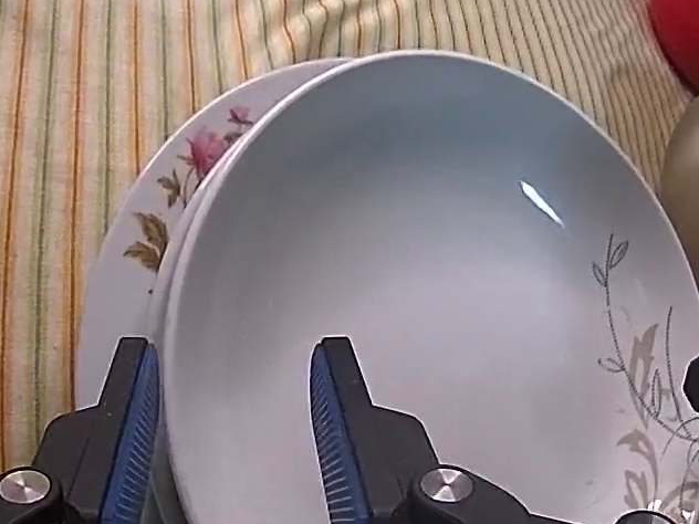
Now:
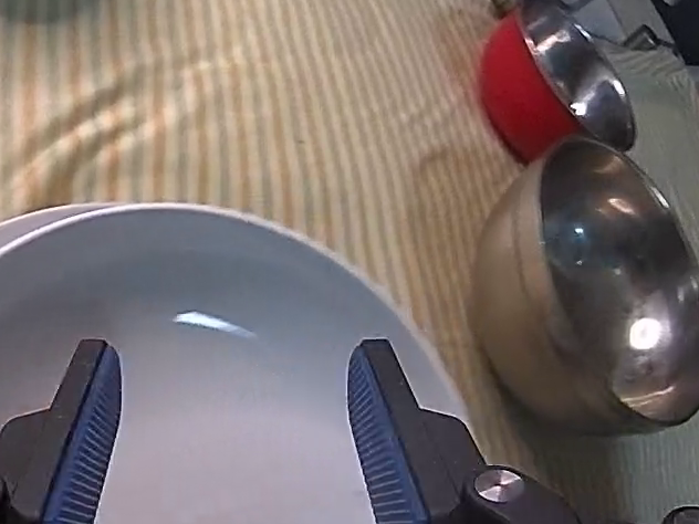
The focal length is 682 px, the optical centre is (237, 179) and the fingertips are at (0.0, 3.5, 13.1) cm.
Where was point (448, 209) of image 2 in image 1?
[635, 121]
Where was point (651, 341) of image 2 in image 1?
out of view
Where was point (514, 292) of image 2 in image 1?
out of view
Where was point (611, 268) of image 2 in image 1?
out of view
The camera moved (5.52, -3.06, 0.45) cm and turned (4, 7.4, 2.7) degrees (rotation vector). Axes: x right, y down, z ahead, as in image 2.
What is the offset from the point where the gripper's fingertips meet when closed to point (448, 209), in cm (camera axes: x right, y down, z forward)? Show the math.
Same point in image 1: (635, 121)
Lens distortion: too large to triangulate
Estimated depth ≈ 31.6 cm
Right of the camera ≈ 10.1 cm
Down from the camera ≈ 1.4 cm
Offset = (right, down, depth) - fingertips = (10.1, 1.4, 31.6) - (0.0, 3.5, 13.1) = (10.1, -2.1, 18.5) cm
Between the fingers? no
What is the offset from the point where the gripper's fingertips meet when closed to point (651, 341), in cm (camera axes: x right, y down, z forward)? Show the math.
Same point in image 1: out of view, so can't triangulate
Estimated depth ≈ 28.0 cm
Right of the camera ≈ 20.1 cm
Down from the camera ≈ 7.8 cm
Offset = (right, down, depth) - fingertips = (20.1, 7.8, 28.0) - (0.0, 3.5, 13.1) = (20.1, 4.3, 14.9) cm
Between the fingers? no
